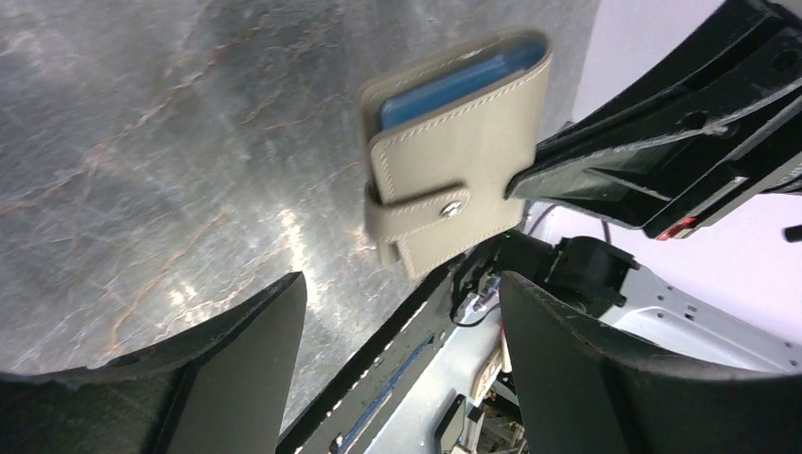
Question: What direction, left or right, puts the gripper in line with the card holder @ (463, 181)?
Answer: Right.

